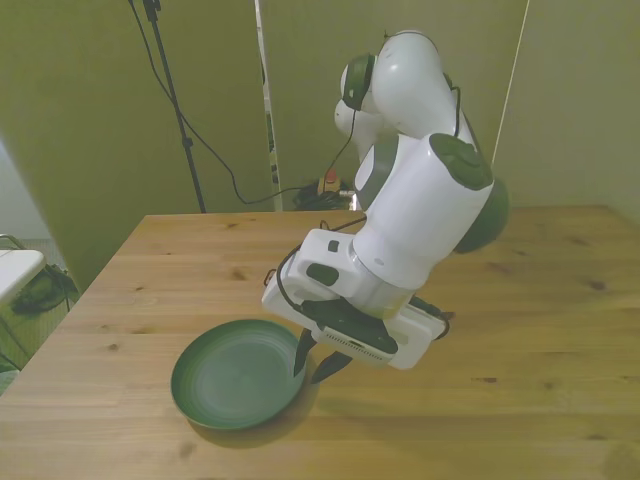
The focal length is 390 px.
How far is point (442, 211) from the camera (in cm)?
32.8
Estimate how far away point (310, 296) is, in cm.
43.2
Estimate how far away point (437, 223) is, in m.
0.334
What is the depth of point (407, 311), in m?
0.433
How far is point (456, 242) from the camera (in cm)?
35.5
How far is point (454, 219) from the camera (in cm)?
33.2
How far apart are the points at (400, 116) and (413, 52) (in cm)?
9.2
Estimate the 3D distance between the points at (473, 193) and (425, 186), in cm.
4.0
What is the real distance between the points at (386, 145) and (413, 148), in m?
0.058
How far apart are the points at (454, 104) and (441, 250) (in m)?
0.296
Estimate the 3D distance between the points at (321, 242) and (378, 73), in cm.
30.8
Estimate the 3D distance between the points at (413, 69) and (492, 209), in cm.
24.8
